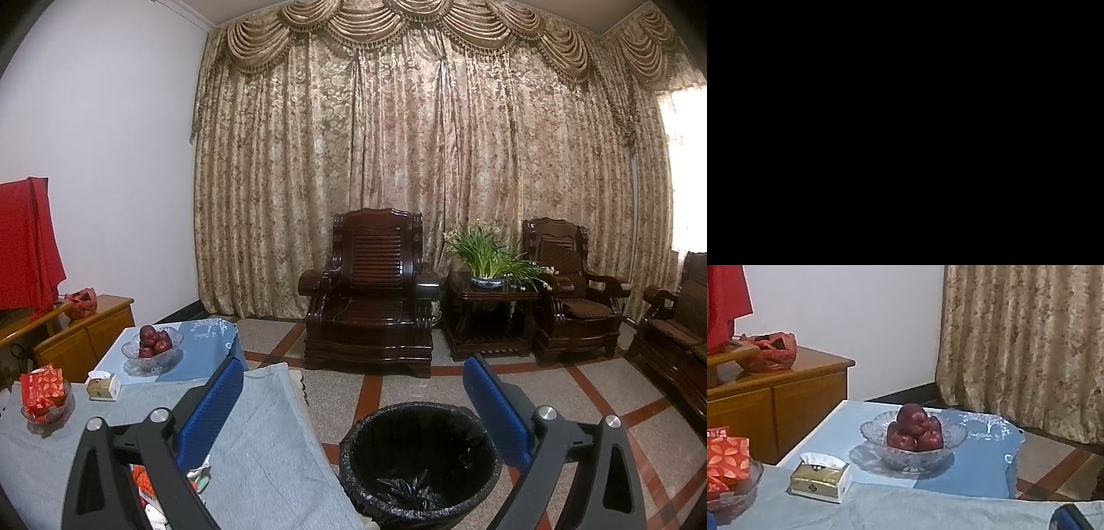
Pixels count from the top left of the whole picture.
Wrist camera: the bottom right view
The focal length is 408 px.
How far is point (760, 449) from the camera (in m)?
1.531
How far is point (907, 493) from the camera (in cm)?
84.2
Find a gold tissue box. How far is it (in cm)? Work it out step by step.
Pixel: (819, 479)
Edge pixels: (814, 498), (824, 454)
Span in pixels = √((824 - 814)² + (498 - 454)²) = 45 px
Real span ≈ 9.5 cm
Distance from the camera = focal length · real span / span in pixels = 408 · 9.5 / 45 = 86.1 cm
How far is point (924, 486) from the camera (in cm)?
89.8
